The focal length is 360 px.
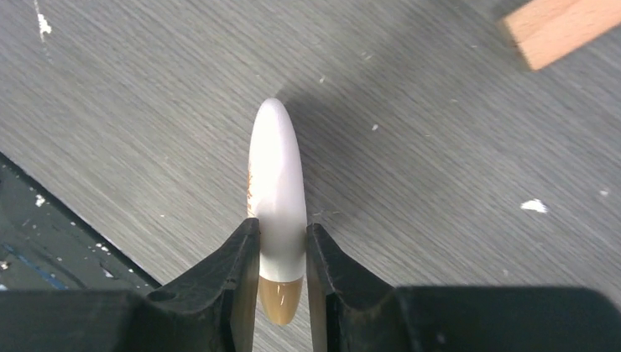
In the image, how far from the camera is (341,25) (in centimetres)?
16.9

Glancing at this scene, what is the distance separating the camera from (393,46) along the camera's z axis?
16.7 centimetres

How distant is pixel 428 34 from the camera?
163 millimetres

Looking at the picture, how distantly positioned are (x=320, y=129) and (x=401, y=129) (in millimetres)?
39

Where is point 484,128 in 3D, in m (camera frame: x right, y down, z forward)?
(0.079, -0.021, 0.169)

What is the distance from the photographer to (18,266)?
263mm

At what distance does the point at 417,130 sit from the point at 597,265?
106 millimetres

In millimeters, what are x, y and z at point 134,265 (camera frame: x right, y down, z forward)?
(-122, 61, 241)

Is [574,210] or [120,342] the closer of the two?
[120,342]

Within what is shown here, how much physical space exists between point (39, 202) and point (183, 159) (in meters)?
0.124

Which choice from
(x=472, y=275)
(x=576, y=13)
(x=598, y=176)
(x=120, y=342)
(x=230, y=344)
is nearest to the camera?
(x=120, y=342)

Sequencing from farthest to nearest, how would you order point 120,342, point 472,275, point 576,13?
point 472,275 > point 576,13 > point 120,342

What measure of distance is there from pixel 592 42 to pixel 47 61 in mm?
275

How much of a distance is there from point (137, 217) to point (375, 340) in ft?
0.709

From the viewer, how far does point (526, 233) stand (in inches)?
7.04

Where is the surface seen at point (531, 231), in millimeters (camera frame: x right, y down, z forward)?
(106, 27, 178)

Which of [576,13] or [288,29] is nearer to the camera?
[576,13]

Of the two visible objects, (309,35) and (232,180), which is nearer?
(309,35)

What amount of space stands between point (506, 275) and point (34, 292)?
0.203m

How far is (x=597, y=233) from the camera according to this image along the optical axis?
172mm

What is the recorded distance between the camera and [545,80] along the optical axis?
159 mm

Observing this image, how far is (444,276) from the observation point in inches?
7.66

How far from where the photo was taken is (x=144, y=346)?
0.129 ft
